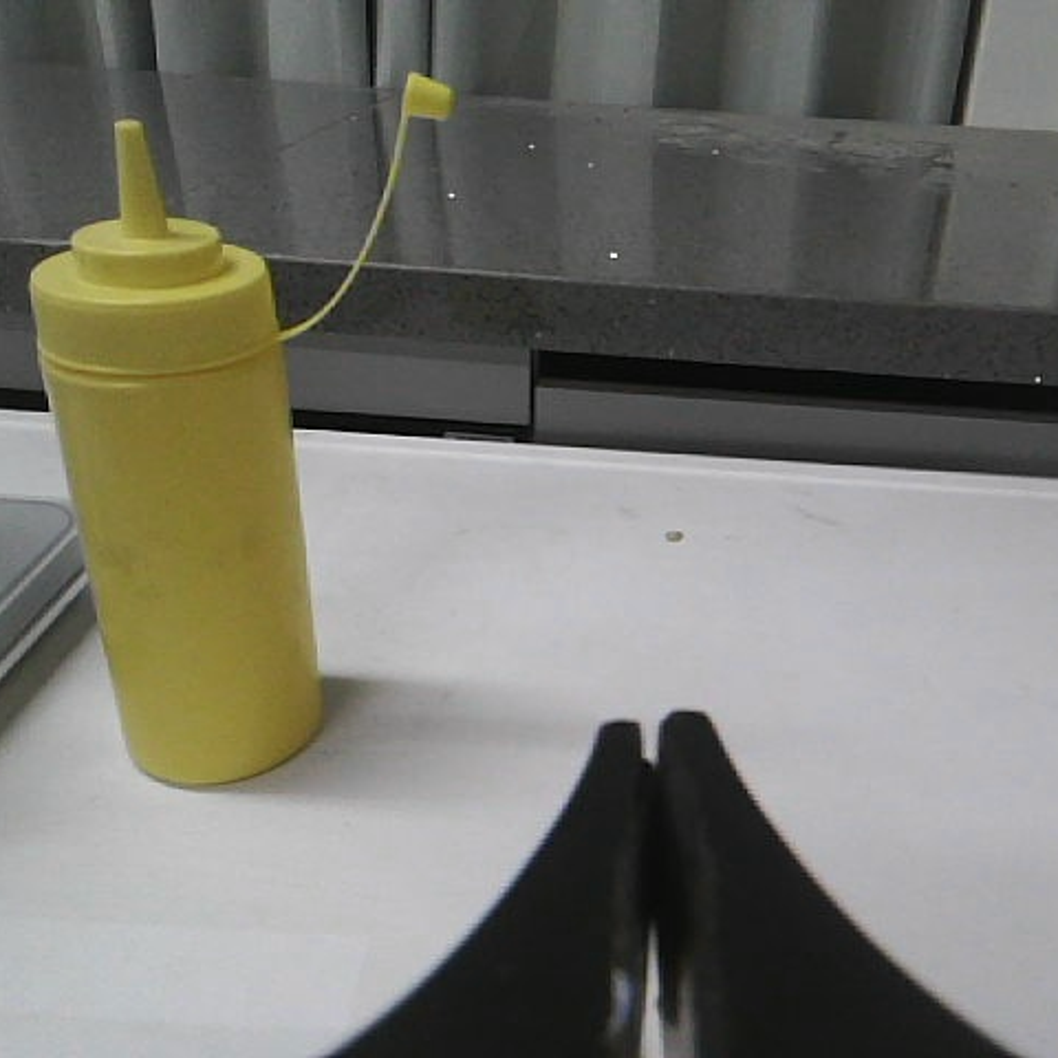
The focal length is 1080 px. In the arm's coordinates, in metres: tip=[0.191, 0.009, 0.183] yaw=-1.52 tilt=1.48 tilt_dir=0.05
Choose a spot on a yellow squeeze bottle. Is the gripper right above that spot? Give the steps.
Yellow squeeze bottle: at (162, 336)
Where the gripper would land: below the picture
Gap right in the picture ~ -0.131 m
Gap up in the picture ~ 0.182 m
Picture right, in the arm's axes = (cos(yaw), sin(yaw)) = (cos(-1.52), sin(-1.52)) = (0.051, -0.999)
Picture up, in the arm's axes = (-sin(yaw), cos(yaw)) = (0.999, 0.051)
Move = gap right * picture right + gap up * picture up = -0.131 * (0.051, -0.999) + 0.182 * (0.999, 0.051) = (0.175, 0.140) m
Goal = tip + move = (0.191, 0.009) + (0.175, 0.140) = (0.366, 0.149) m
Distance to move = sqrt(0.175**2 + 0.140**2) = 0.224 m
Lined up (within 0.02 m)? 0.224 >= 0.02, so no
